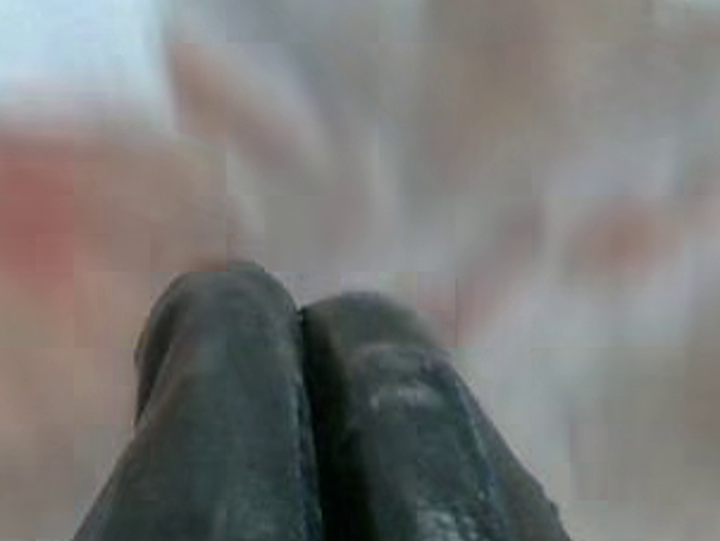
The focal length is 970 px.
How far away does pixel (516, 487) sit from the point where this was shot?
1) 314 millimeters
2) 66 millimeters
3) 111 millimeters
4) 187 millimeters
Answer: 2
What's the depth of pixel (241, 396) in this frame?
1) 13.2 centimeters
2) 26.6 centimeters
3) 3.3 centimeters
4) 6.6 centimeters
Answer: 4
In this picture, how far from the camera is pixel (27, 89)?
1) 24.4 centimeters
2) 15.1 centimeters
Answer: 2
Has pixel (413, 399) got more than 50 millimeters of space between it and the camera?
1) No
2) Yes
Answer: 2
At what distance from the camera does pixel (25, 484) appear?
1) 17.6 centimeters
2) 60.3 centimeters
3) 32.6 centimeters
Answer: 1
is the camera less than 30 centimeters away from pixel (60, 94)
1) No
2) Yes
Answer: 2
